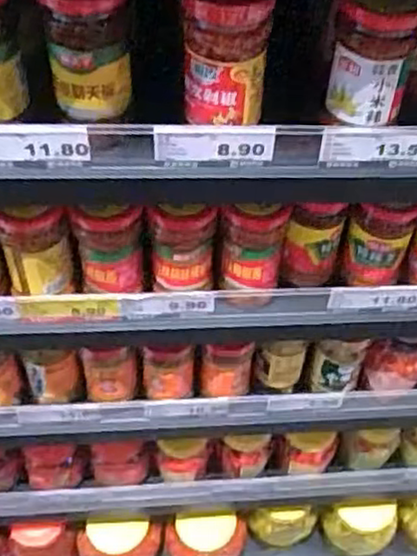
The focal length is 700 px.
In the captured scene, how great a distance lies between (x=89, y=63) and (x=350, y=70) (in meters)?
0.187

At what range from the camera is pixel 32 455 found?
3.083 feet

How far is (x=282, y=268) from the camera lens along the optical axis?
68.1 cm

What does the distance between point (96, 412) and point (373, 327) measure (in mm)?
334

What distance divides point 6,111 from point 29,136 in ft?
0.085

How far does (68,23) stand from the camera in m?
0.458

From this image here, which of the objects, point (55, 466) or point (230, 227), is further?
point (55, 466)

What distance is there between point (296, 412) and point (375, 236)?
0.943ft

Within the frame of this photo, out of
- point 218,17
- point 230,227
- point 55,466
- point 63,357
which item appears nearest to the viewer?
point 218,17

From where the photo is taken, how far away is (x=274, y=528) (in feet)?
3.611

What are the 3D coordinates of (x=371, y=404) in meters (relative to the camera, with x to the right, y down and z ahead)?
(0.194, 0.148, 0.836)

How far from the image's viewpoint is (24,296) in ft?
2.175

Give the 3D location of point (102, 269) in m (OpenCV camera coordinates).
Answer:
(-0.094, -0.009, 0.642)

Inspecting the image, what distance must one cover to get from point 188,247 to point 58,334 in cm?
16.1

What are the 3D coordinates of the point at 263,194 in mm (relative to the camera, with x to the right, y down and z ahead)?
(44, -66, 545)

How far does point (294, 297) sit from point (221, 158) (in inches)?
7.92

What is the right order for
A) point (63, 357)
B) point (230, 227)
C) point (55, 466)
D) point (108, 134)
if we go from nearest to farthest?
point (108, 134) → point (230, 227) → point (63, 357) → point (55, 466)

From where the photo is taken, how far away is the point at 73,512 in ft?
3.322

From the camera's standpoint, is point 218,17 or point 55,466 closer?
point 218,17

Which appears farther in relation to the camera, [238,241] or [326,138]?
[238,241]

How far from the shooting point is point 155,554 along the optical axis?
3.660 feet

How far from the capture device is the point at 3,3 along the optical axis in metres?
0.445

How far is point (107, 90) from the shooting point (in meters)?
0.503
